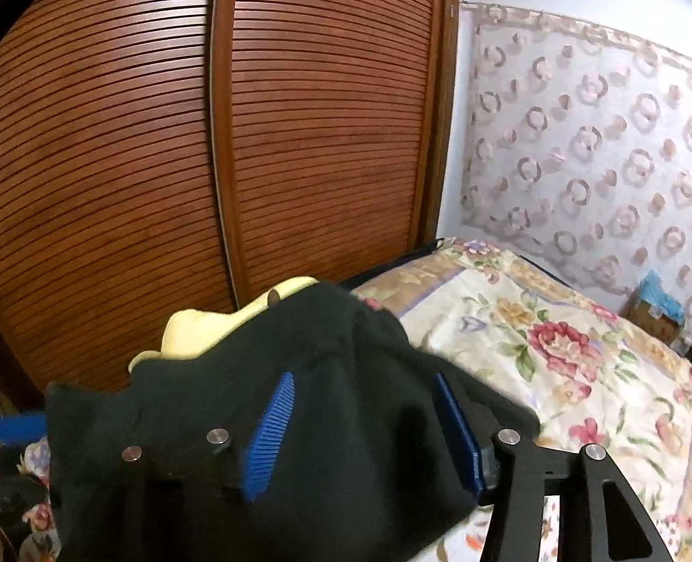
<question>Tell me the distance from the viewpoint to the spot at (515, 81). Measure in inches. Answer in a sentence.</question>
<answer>From the lens, the spot at (515, 81) is about 28.1 inches away.</answer>
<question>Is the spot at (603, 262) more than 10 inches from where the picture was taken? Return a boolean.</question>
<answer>True</answer>
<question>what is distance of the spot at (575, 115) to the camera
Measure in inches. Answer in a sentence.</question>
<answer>From the viewpoint of this photo, the spot at (575, 115) is 25.3 inches away.</answer>
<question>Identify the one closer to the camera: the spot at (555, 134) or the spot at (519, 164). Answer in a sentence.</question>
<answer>Between the spot at (555, 134) and the spot at (519, 164), the lens is nearest to the spot at (555, 134).</answer>
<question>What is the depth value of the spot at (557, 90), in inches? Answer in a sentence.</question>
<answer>From where the picture was taken, the spot at (557, 90) is about 25.3 inches away.</answer>
